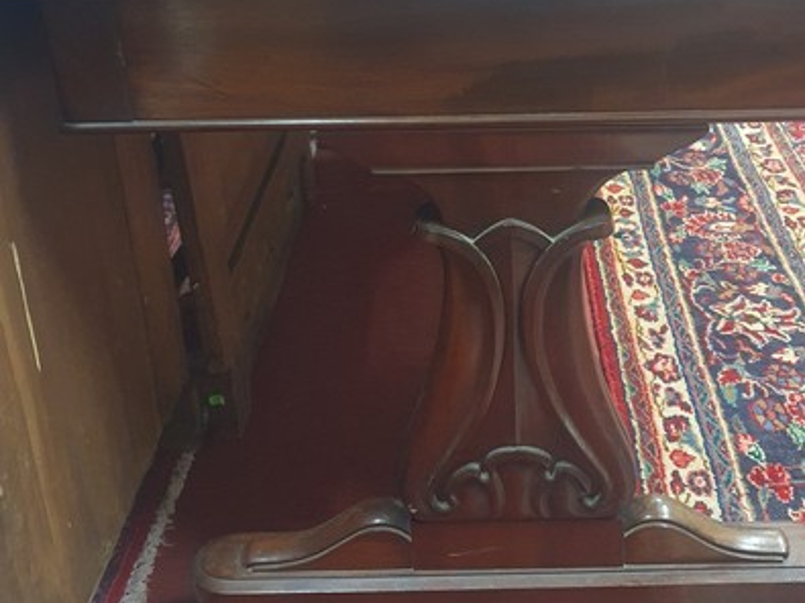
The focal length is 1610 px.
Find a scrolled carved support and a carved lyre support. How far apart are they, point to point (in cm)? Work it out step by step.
Scrolled carved support: at (514, 384), depth ≈ 148.7 cm
Carved lyre support: at (520, 453), depth ≈ 151.8 cm
Gap in the image plane ≈ 6.8 cm
Depth gap = 151.8 − 148.7 = 3.1 cm
Straight-line distance = √(gap in the image plane² + depth gap²) = √(6.8² + 3.1²) = 7.5 cm
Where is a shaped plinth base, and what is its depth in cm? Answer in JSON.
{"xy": [530, 595], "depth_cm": 157.1}
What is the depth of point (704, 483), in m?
1.860
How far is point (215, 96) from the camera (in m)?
1.300
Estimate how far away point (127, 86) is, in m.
1.294
